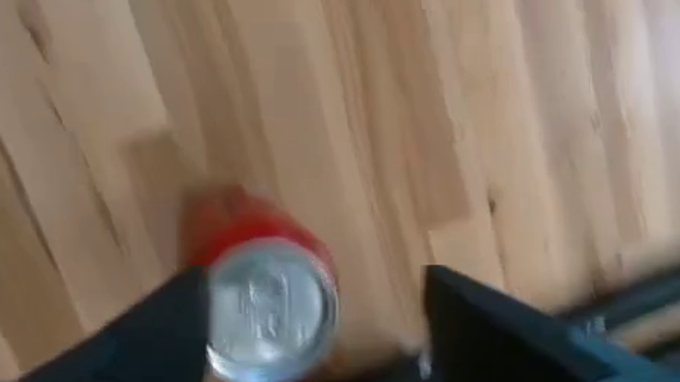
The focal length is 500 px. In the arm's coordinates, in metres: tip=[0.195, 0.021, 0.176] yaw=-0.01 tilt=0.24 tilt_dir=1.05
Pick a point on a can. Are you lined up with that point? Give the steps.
Can: at (265, 259)
Spot straight below the gripper: (263, 183)
Offset right in the image ≈ -0.010 m
Offset up in the image ≈ -0.012 m
Image right, in the arm's axes = (cos(yaw), sin(yaw)) = (cos(-0.01), sin(-0.01)) = (1.000, -0.010)
Image up, in the arm's axes = (-sin(yaw), cos(yaw)) = (0.010, 1.000)
Move = offset right × image right + offset up × image up = -0.010 × (1.000, -0.010) + (-0.012) × (0.010, 1.000) = (-0.010, -0.012) m
New position = tip + move = (0.195, 0.021) + (-0.010, -0.012) = (0.185, 0.009) m
Distance to move = √((-0.010)² + (-0.012)²) = 0.016 m
Lined up (within 0.02 m)? 0.016 < 0.02, so yes
